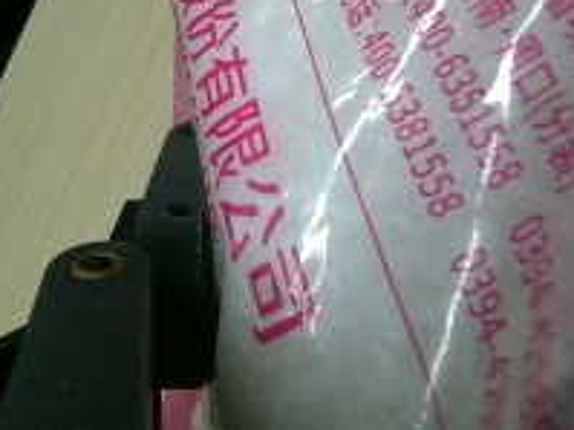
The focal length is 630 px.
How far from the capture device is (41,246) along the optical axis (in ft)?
1.162

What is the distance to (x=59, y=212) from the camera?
1.150ft

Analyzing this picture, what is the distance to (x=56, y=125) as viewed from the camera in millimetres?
377

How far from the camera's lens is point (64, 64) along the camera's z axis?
389 mm

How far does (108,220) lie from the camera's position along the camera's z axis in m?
0.315

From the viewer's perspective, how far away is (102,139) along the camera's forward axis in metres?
0.338

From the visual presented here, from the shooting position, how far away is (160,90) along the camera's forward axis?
312mm

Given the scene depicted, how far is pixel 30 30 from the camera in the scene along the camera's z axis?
1.443 feet

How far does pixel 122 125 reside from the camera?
32.8 centimetres
